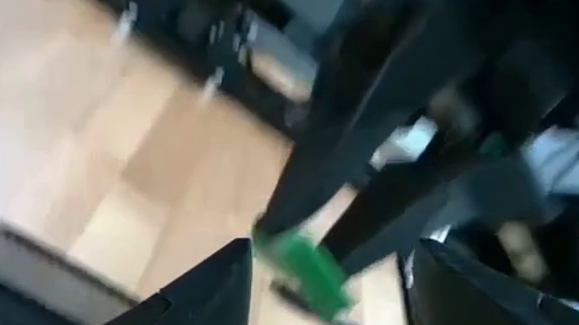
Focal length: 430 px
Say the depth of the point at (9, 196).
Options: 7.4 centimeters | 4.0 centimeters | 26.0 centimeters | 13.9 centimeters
26.0 centimeters
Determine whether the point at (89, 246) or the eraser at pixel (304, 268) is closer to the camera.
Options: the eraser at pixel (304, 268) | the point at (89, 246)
the eraser at pixel (304, 268)
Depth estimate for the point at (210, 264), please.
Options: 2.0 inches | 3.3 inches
3.3 inches
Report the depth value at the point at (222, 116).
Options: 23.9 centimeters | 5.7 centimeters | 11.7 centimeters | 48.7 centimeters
48.7 centimeters
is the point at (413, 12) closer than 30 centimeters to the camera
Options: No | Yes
Yes
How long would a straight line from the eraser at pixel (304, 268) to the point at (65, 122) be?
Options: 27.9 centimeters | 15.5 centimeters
27.9 centimeters
